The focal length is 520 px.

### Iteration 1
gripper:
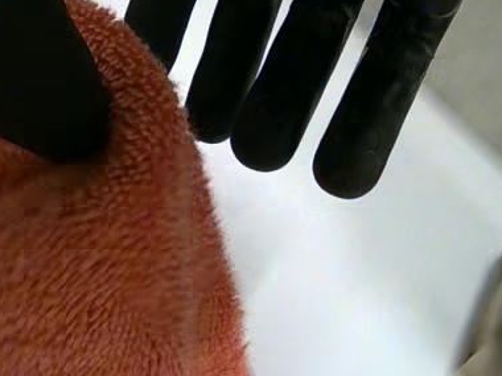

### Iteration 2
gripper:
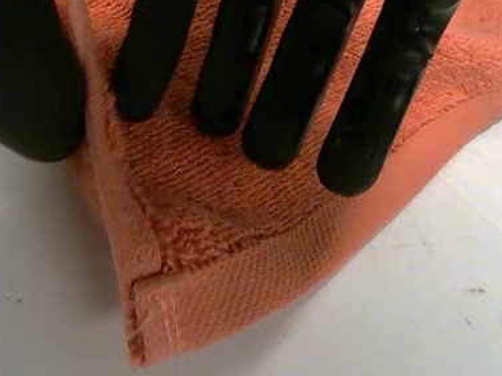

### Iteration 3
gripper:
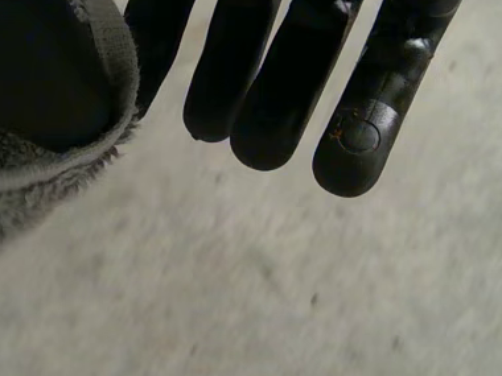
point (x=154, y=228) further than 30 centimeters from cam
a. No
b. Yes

b

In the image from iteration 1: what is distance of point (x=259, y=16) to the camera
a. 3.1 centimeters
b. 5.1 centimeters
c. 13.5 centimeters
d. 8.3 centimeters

c

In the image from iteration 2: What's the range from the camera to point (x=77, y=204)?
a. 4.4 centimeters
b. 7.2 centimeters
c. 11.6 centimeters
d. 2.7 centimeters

c

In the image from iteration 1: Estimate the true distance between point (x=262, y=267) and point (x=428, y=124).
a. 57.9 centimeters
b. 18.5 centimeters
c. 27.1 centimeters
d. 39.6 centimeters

d

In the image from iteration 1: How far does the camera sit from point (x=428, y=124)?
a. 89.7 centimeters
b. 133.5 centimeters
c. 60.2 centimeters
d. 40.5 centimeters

c

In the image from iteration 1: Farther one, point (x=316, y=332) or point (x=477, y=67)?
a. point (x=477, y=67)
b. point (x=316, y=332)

a

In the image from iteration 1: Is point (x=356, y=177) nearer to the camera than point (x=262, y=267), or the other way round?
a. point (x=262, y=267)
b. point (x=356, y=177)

b

